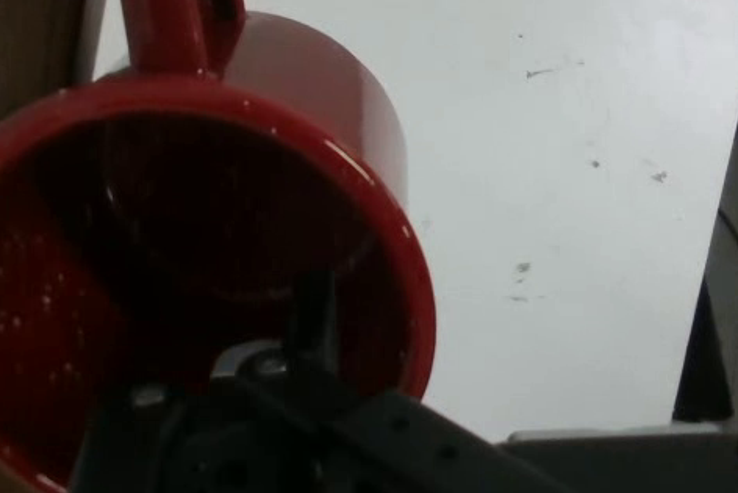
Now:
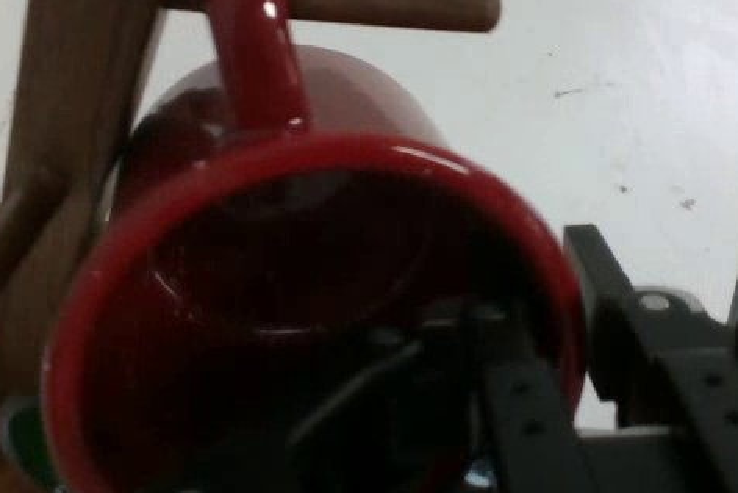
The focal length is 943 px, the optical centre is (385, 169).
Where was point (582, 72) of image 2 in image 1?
[553, 53]
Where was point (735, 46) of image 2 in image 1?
[703, 23]
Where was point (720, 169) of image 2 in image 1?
[690, 143]
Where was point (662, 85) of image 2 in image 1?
[632, 63]
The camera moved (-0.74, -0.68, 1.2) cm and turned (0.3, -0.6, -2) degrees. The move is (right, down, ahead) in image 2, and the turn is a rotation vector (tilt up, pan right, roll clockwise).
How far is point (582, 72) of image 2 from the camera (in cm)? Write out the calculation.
In image 1: (553, 53)
Lens distortion: small
With the camera's turn undone = (553, 53) rotated by (-0.3, 0.6, 2) degrees = (567, 64)
Parallax in x = 567 - 582 = -15 px
Pixels from centre = 567 - 385 = 182 px
Depth = (focal length · move right - pixels from centre · move ahead) / parallax = (943 · (-0.74) - 182 · 1.2) / (-15) = (-697.82 - 218.4) / (-15) = -916.22 / (-15) = 61.1 cm
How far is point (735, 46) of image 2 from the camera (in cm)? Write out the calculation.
In image 1: (703, 23)
Lens distortion: small
With the camera's turn undone = (703, 23) rotated by (-0.3, 0.6, 2) degrees = (719, 39)
Parallax in x = 719 - 735 = -16 px
Pixels from centre = 719 - 385 = 334 px
Depth = (focal length · move right - pixels from centre · move ahead) / parallax = (943 · (-0.74) - 334 · 1.2) / (-16) = (-697.82 - 400.8) / (-16) = -1098.62 / (-16) = 68.7 cm
